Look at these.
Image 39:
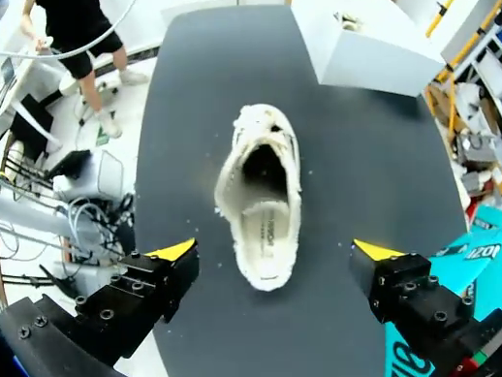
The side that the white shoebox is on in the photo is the right.
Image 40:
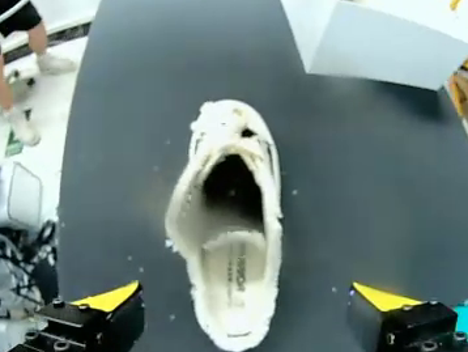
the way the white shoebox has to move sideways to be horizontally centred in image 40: left.
